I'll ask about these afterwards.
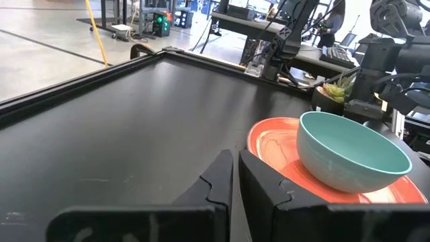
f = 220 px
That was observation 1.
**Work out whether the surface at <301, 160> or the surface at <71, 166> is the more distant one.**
surface at <301, 160>

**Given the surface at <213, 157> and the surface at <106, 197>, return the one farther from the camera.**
surface at <213, 157>

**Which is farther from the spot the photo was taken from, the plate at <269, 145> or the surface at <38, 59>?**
surface at <38, 59>

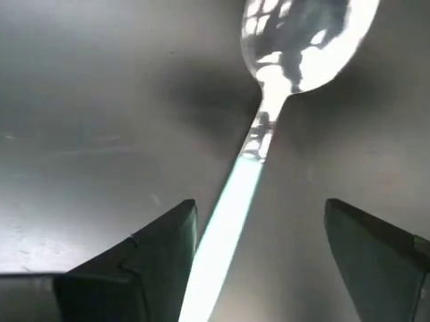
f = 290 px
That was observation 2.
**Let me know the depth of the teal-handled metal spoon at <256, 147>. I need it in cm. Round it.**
13

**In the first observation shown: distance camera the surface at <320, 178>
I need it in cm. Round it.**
30

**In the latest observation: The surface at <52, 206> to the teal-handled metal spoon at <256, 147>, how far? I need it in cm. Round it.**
12

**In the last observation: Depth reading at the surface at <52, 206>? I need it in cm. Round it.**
17

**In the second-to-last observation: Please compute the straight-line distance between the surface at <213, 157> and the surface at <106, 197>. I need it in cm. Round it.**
15

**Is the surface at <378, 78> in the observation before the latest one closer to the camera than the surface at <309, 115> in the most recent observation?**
nope

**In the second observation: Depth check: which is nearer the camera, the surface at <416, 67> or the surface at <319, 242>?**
surface at <416, 67>

